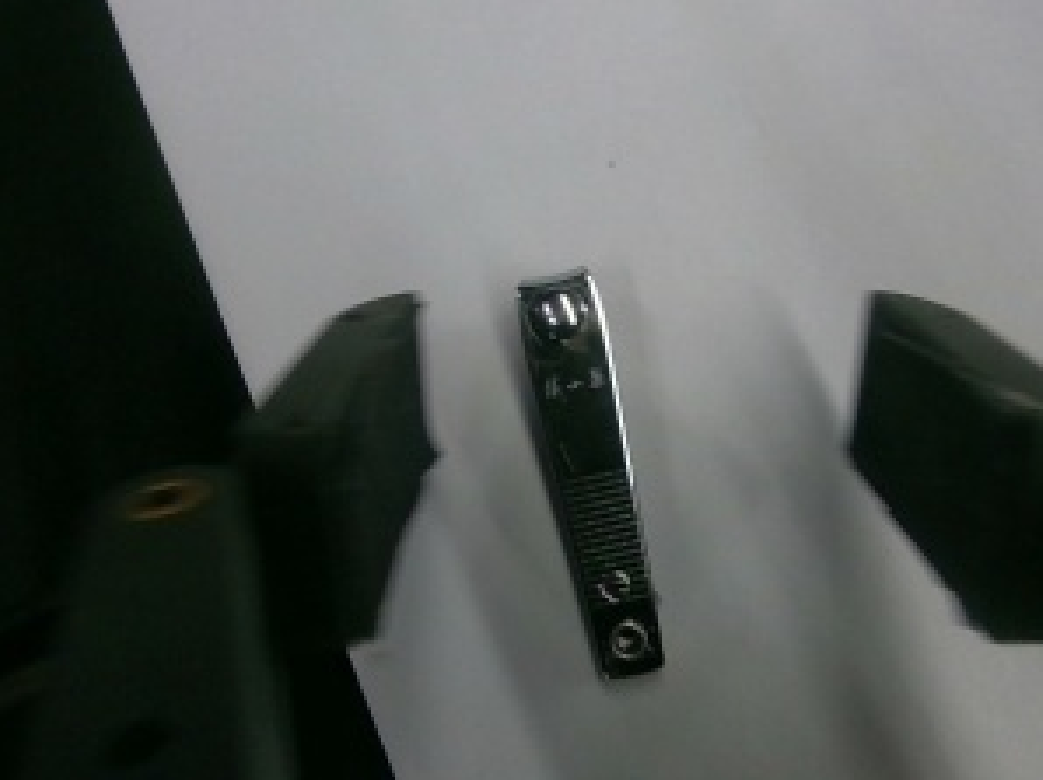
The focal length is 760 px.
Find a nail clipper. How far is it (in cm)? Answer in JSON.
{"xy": [589, 470], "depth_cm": 11.3}
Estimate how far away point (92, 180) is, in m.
0.23
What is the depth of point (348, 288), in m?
0.12
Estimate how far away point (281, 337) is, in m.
0.12
